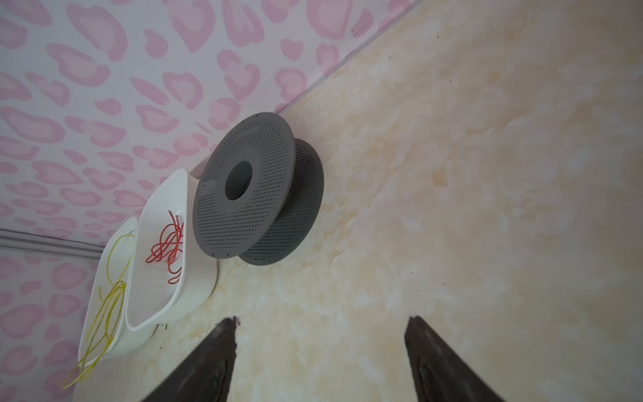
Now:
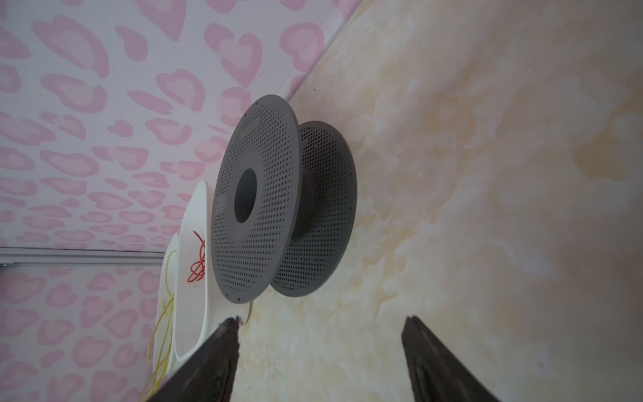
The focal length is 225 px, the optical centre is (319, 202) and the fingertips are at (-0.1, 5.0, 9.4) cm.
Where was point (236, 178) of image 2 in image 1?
[229, 167]
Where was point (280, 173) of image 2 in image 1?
[274, 166]
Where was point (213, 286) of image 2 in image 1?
[192, 254]
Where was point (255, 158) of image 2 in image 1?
[252, 154]
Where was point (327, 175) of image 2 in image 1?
[302, 176]
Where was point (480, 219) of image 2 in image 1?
[393, 204]
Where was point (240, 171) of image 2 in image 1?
[234, 162]
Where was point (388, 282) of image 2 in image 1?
[340, 244]
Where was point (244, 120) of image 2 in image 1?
[241, 125]
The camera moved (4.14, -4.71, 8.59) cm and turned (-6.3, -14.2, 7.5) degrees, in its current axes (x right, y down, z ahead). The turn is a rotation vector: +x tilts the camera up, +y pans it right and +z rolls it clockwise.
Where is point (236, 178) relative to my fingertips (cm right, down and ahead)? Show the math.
In image 1: (229, 167)
Lens distortion: small
Corrected for the turn = (229, 167) rotated by (6.3, 14.2, -7.5) degrees = (283, 152)
Disparity in x = 283 - 236 = 47 px
Pixels from centre = 283 - 319 = -36 px
Depth = (focal length * move right - pixels from centre * move ahead) / disparity = (225 * 4.14 - (-36) * 8.59) / 47 = (931.5 - (-309.24)) / 47 = 1240.74 / 47 = 26.4 cm
Right of the camera = (x - centre x) * depth / focal length = (236 - 319) * 26.4 / 225 = -9.7 cm
Down from the camera = (y - centre y) * depth / focal length = (178 - 202) * 26.4 / 225 = -2.8 cm
From the fingertips = (right, down, depth) - fingertips = (-9.7, -2.8, 26.4) - (-0.1, 5.0, 9.4) = (-9.6, -7.8, 17.0) cm
Between the fingers? no
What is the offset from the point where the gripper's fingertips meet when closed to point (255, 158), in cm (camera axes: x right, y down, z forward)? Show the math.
In image 1: (252, 154)
Lens distortion: small
Corrected for the turn = (252, 154) rotated by (6.3, 14.2, -7.5) degrees = (301, 136)
Disparity in x = 301 - 255 = 46 px
Pixels from centre = 301 - 319 = -18 px
Depth = (focal length * move right - pixels from centre * move ahead) / disparity = (225 * 4.14 - (-18) * 8.59) / 46 = (931.5 - (-154.62)) / 46 = 1086.12 / 46 = 23.6 cm
Right of the camera: about -6.8 cm
Down from the camera: about -4.3 cm
From the fingertips = (right, down, depth) - fingertips = (-6.8, -4.3, 23.6) - (-0.1, 5.0, 9.4) = (-6.7, -9.3, 14.2) cm
Between the fingers? no
